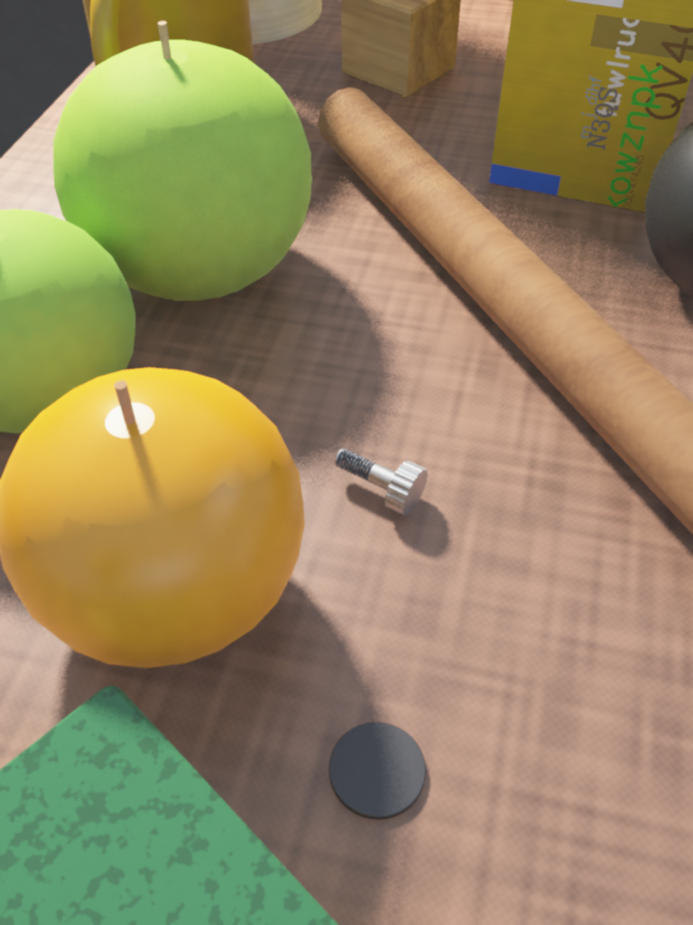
d(the coin at 377,770, point 297,817) (cm):
2
d(point 470,783, the bolt at 396,483) (cm):
8
camera proximity the coin at 377,770 vs the bolt at 396,483:
coin
front-most of point 82,23, point 21,247:
point 21,247
line length point 571,791 to point 297,23 (cm):
40
